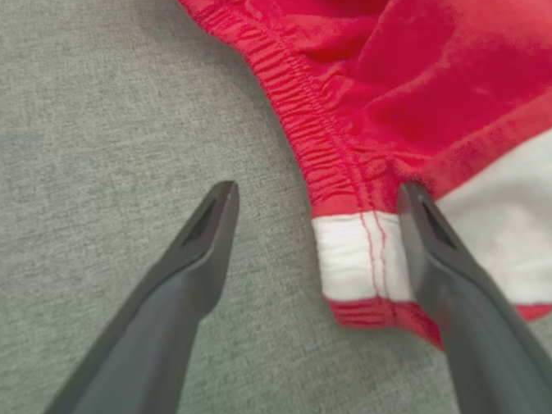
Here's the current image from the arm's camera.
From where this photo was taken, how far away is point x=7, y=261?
I'd estimate 114 mm.
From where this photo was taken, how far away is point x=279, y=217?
I'd estimate 127 mm.
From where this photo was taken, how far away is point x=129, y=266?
I'd estimate 117 mm.
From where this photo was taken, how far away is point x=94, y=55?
I'd estimate 151 mm.
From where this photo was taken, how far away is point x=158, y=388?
I'd estimate 68 mm.
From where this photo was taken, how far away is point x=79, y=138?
I'd estimate 133 mm.
